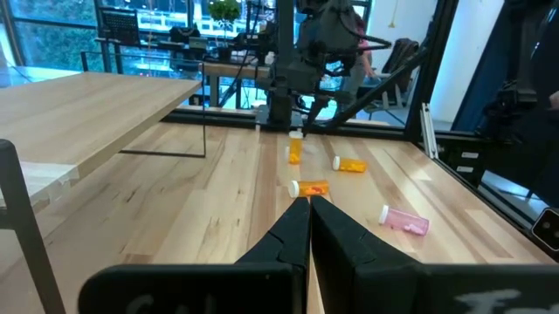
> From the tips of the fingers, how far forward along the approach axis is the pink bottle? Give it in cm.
25.4 centimeters
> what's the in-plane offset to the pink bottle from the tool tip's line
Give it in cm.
15.0 centimeters to the right; 16.1 centimeters down
